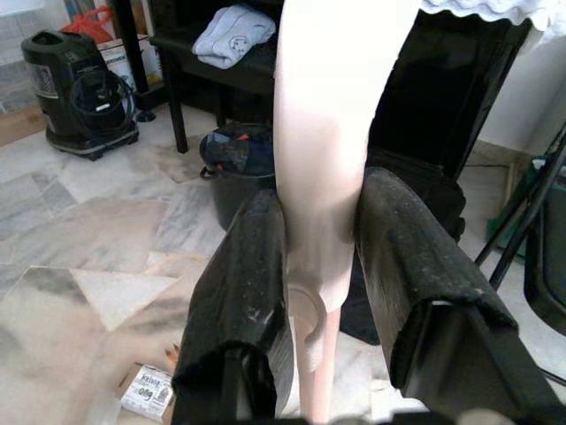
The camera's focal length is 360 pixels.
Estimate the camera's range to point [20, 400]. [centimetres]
78.2 cm from the camera.
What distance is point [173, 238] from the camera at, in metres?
Roughly 1.126 m.
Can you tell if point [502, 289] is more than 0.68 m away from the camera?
Yes.
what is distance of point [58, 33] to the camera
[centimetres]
It's roughly 128.6 cm from the lens.
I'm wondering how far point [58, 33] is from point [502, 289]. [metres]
Close to 1.703 m.
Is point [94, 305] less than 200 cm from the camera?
Yes.
